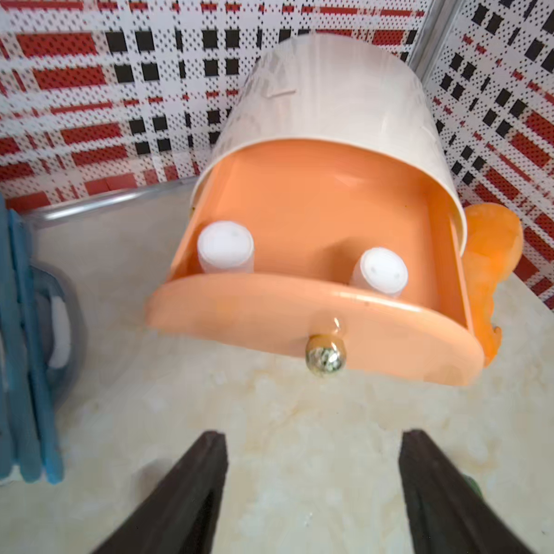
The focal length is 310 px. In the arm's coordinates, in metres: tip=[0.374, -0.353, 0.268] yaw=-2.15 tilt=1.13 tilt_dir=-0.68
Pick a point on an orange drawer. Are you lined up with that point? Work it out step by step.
Orange drawer: at (309, 201)
Spot straight below the gripper: (252, 500)
Offset right in the picture ≈ 0.014 m
Offset up in the picture ≈ 0.186 m
Picture right, in the arm's axes = (cos(yaw), sin(yaw)) = (cos(-2.15), sin(-2.15)) = (-0.547, -0.837)
Picture up, in the arm's axes = (-sin(yaw), cos(yaw)) = (0.837, -0.547)
Move = offset right · picture right + offset up · picture up = 0.014 · (-0.547, -0.837) + 0.186 · (0.837, -0.547) = (0.148, -0.113) m
New position = tip + move = (0.374, -0.353) + (0.148, -0.113) = (0.522, -0.466) m
Length of the move = √(0.148² + (-0.113)²) = 0.186 m
Lined up (within 0.02 m)? 0.186 ≥ 0.02, so no
